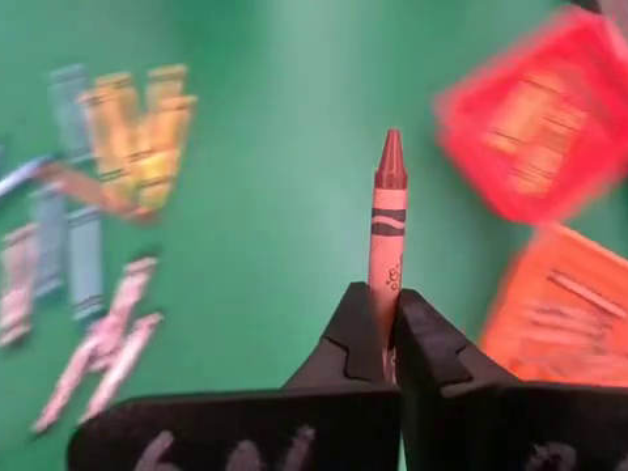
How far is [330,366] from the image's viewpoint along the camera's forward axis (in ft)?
0.219

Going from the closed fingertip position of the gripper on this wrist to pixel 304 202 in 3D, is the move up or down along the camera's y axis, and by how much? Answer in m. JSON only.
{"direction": "up", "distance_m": 0.045}

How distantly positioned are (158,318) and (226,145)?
0.142m

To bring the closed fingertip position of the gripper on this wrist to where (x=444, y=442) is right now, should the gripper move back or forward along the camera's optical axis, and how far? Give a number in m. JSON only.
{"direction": "back", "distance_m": 0.046}

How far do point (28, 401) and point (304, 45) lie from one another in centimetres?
34.0

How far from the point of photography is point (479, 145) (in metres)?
0.334

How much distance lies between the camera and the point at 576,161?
339 mm

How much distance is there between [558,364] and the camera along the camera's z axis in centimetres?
31.4

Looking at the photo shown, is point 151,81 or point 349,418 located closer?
point 349,418

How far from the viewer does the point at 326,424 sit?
1.42 inches

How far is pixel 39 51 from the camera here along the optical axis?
1.145ft

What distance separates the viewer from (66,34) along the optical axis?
13.92 inches

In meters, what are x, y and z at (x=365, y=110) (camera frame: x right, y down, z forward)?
(0.044, -0.106, 0.360)

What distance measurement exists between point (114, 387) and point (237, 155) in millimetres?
190

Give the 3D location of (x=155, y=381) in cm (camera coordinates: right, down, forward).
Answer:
(-10.9, 10.1, 30.1)

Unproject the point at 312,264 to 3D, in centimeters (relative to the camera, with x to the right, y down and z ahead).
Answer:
(-0.1, 2.2, 32.6)

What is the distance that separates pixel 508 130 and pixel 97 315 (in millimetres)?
348

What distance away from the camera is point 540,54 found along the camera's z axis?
333 mm

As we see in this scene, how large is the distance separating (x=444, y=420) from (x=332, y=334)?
0.081 ft

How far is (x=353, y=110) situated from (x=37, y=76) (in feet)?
0.821

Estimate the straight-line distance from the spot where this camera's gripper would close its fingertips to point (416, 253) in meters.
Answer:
0.232

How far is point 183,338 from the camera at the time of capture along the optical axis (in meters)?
0.309

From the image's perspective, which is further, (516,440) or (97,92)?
(97,92)

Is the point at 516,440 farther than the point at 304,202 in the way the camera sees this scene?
No

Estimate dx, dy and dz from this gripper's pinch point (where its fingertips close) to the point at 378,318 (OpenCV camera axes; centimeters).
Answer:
(-0.4, -0.1, -1.5)
